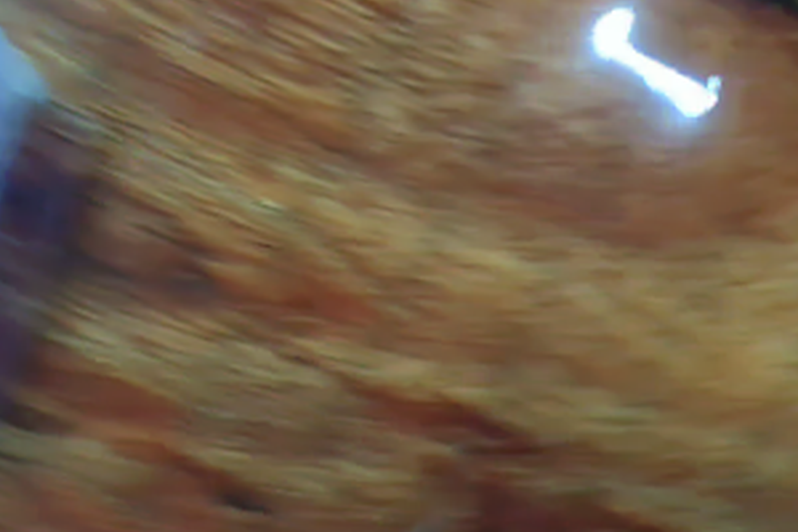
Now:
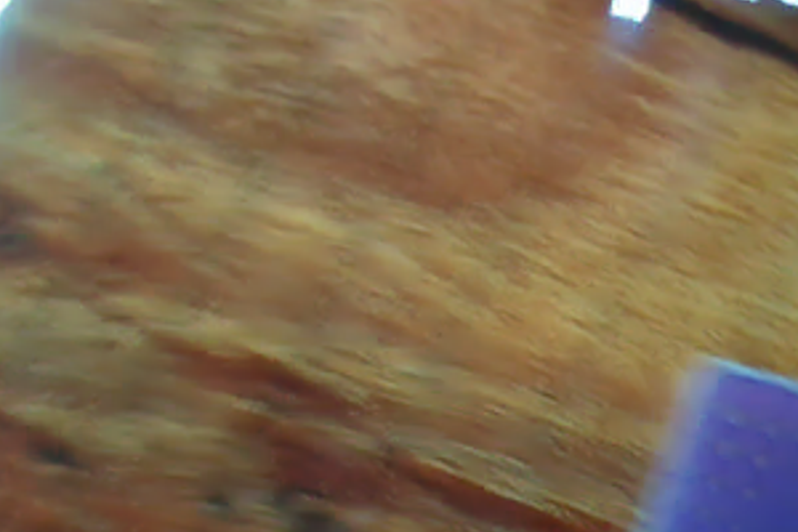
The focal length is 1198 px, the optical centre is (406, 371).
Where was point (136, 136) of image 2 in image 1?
[318, 179]
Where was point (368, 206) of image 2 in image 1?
[557, 246]
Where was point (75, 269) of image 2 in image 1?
[258, 313]
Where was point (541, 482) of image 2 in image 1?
[742, 521]
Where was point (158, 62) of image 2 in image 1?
[339, 105]
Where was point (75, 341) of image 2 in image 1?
[259, 386]
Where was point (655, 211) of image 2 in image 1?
out of view
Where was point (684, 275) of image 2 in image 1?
out of view
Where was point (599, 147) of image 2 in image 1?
[789, 186]
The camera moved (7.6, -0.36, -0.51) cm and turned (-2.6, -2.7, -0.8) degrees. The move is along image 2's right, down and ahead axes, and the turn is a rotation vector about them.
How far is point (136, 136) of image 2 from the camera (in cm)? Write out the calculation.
Same point in image 1: (318, 179)
Lens distortion: small
With the camera's turn undone = (318, 179) rotated by (2.6, 2.7, 0.8) degrees = (377, 122)
Parallax in x = 377 - 136 = 241 px
Pixels from centre = 377 - 406 = -29 px
Depth = (focal length * move right - pixels from centre * move ahead) / parallax = (1198 * 7.6 - (-29) * (-0.51)) / 241 = (9104.8 - 14.79) / 241 = 9090.01 / 241 = 37.7 cm
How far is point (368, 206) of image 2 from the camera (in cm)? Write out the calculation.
Same point in image 1: (557, 246)
Lens distortion: small
With the camera's turn undone = (557, 246) rotated by (2.6, 2.7, 0.8) degrees = (618, 192)
Parallax in x = 618 - 368 = 250 px
Pixels from centre = 618 - 406 = 212 px
Depth = (focal length * move right - pixels from centre * move ahead) / parallax = (1198 * 7.6 - 212 * (-0.51)) / 250 = (9104.8 - (-108.12)) / 250 = 9212.92 / 250 = 36.9 cm
